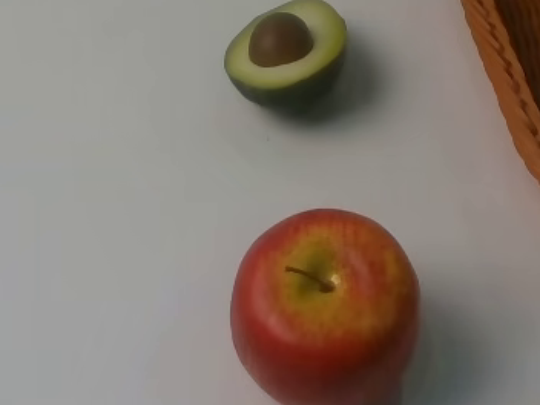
**Tell me which of the apple at [327, 310] and the avocado at [287, 49] sits nearer to the lens. Return JSON.**
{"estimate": "apple"}

**Tell me the distance from the camera to the spot at pixel [52, 103]. Measure in mm. Return JSON.**
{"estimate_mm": 506}

**Depth ordering question: the spot at pixel [267, 60] in front of the spot at pixel [338, 276] relative to the camera? Return JSON.**
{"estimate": false}

